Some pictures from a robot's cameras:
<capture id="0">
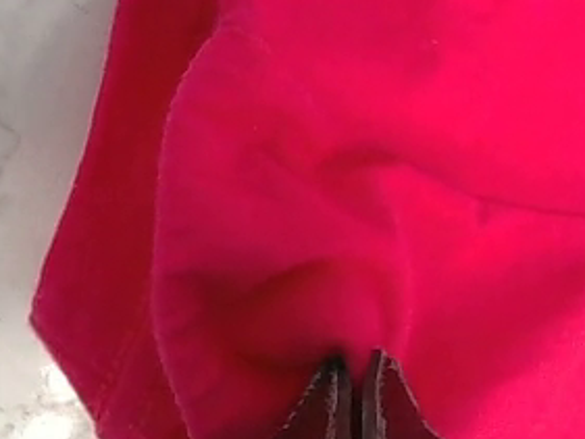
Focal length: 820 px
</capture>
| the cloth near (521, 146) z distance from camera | 21.5 centimeters |
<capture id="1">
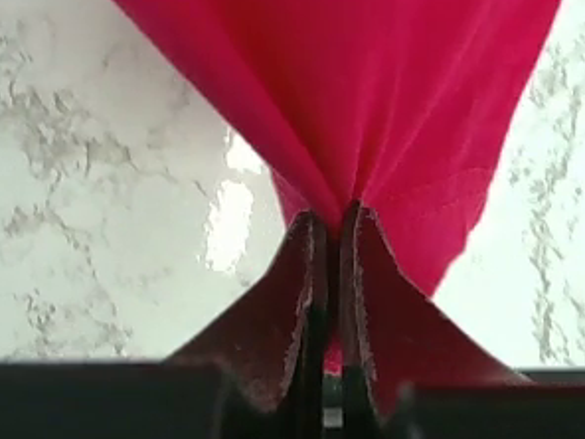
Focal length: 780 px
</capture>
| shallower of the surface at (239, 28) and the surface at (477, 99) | the surface at (239, 28) |
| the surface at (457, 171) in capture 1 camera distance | 24.6 centimeters |
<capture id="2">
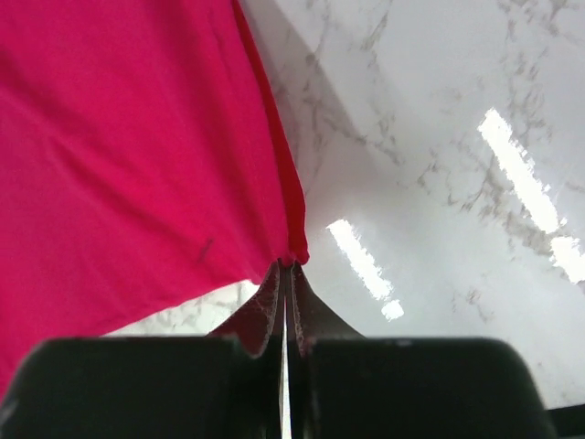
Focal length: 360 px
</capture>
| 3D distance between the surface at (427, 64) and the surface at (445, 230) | 7.6 centimeters |
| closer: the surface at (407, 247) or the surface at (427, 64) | the surface at (427, 64) |
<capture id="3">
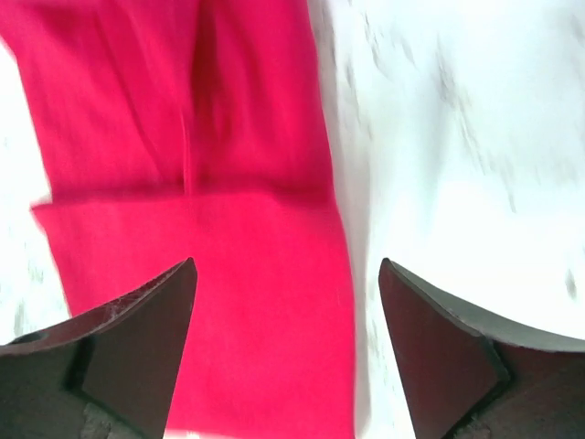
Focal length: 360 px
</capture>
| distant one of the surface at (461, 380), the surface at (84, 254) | the surface at (84, 254) |
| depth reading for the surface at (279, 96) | 19.4 centimeters |
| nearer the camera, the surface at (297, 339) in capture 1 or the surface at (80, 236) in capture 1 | the surface at (297, 339) in capture 1 |
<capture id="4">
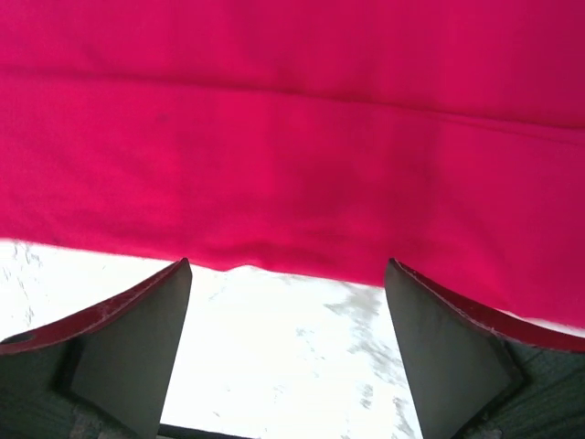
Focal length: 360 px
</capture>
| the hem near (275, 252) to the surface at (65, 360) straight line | 15.2 centimeters |
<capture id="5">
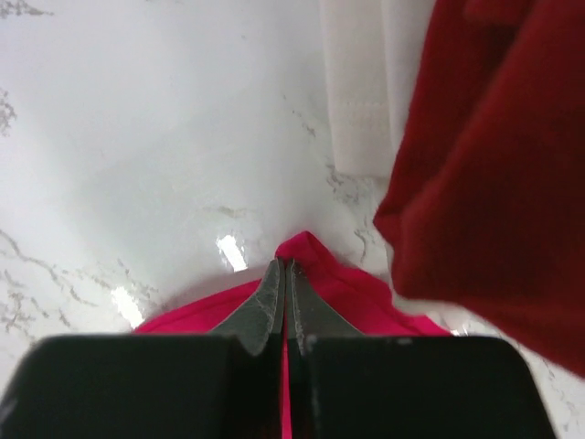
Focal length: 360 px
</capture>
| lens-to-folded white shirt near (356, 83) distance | 9.9 centimeters |
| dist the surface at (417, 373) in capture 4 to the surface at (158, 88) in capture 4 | 19.2 centimeters |
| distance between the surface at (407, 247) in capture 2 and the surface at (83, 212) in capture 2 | 22.2 centimeters |
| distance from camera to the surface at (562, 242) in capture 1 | 27.7 centimeters |
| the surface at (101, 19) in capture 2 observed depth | 19.6 centimeters |
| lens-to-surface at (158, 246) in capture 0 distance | 16.4 centimeters |
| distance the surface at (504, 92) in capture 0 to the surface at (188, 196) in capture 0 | 9.0 centimeters |
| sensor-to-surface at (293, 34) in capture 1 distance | 19.9 centimeters |
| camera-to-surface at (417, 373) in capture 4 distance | 11.4 centimeters |
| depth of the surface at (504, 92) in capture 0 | 20.7 centimeters |
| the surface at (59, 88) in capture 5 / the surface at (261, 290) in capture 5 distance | 12.5 centimeters |
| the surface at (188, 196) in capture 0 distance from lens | 16.5 centimeters |
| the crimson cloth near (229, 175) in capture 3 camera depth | 21.7 centimeters |
